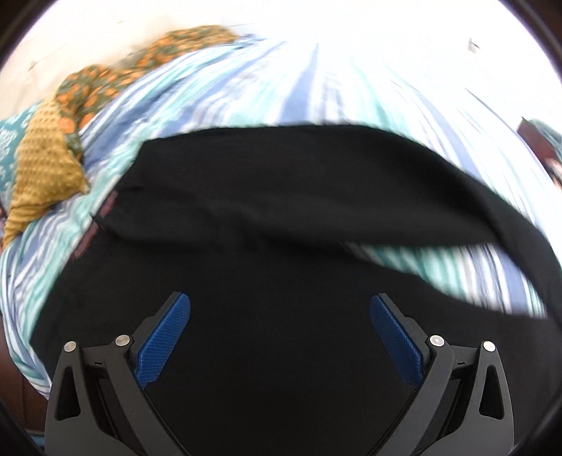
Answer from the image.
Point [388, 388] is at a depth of 103 millimeters.
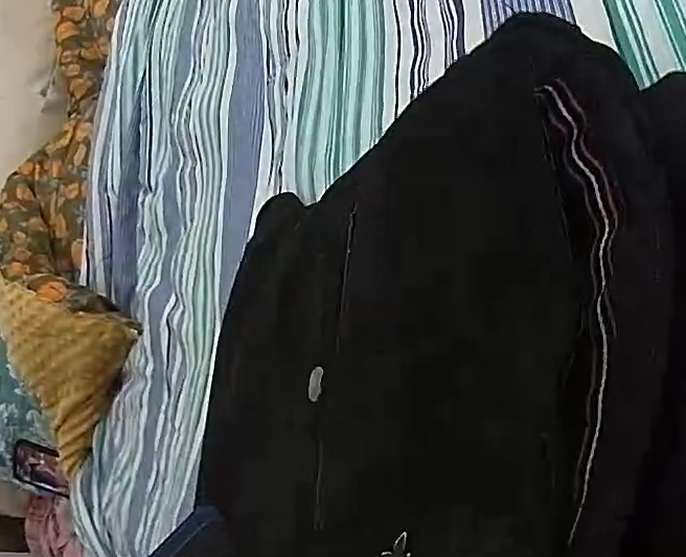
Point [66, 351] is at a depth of 761 millimeters.
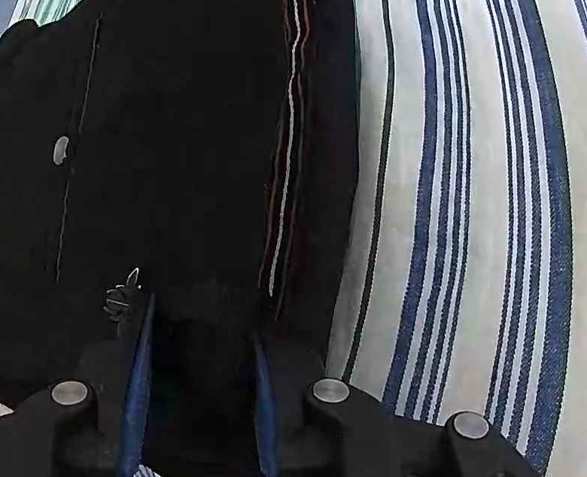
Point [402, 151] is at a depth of 146 millimeters.
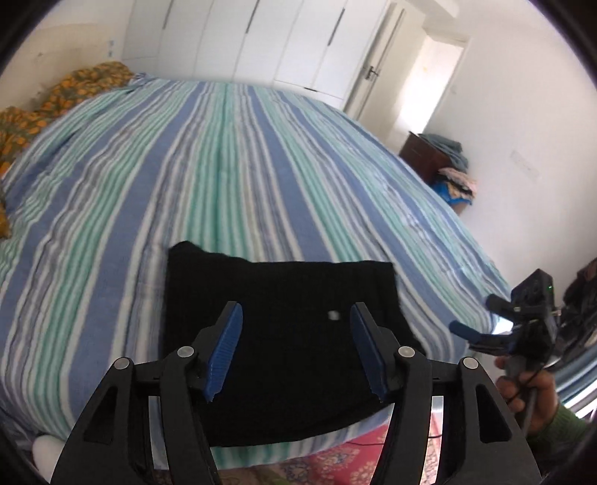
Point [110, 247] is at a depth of 272 millimeters.
